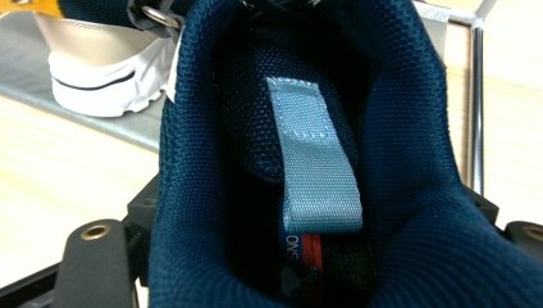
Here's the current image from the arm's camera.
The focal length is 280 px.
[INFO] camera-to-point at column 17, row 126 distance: 219 mm
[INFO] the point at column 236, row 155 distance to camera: 83 mm
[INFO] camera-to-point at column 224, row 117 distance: 85 mm
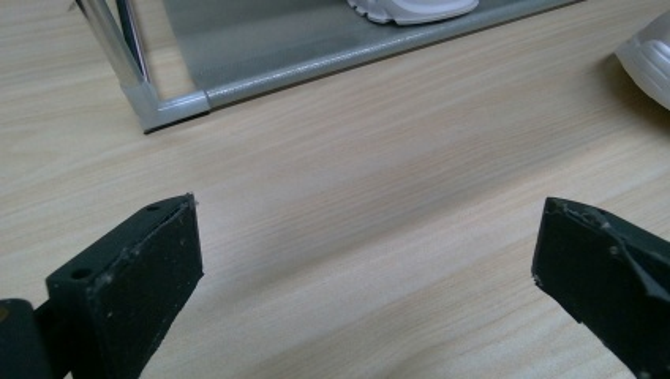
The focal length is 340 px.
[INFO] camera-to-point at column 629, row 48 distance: 201 mm
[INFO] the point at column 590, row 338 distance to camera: 128 mm
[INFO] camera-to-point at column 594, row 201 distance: 162 mm
